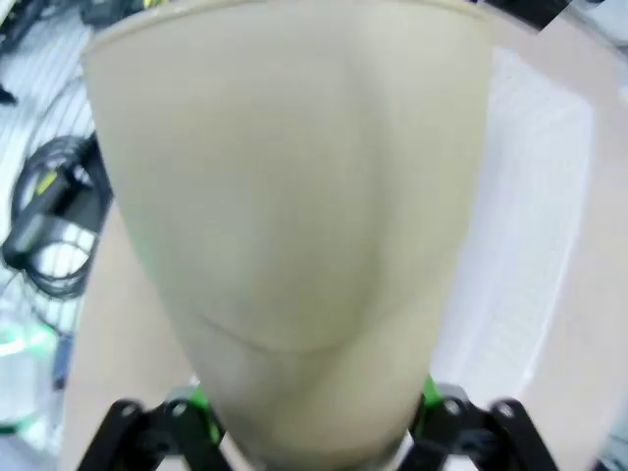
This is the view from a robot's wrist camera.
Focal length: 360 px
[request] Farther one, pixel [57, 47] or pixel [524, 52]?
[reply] pixel [57, 47]
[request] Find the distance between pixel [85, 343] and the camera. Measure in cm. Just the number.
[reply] 27.6
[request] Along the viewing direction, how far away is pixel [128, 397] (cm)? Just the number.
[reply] 27.5
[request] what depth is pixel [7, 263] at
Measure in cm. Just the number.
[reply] 37.0
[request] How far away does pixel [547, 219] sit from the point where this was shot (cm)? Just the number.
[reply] 27.7
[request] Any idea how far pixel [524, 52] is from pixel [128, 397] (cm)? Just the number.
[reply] 51.2
